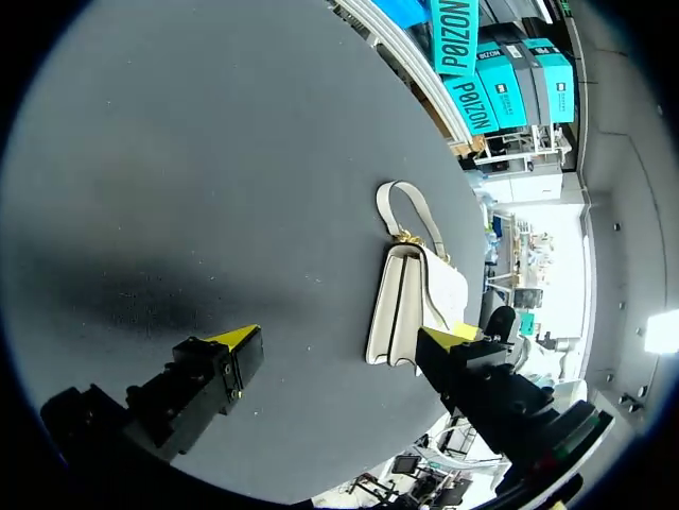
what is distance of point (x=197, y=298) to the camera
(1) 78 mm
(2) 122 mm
(2) 122 mm
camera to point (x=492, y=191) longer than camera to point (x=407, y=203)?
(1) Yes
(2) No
(1) Yes
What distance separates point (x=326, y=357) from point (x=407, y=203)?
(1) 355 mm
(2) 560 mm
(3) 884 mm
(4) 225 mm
(4) 225 mm
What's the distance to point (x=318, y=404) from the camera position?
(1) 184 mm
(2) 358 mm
(1) 184 mm
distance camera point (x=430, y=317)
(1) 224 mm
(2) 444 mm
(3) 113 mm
(1) 224 mm
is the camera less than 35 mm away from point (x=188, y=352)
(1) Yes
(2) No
(2) No
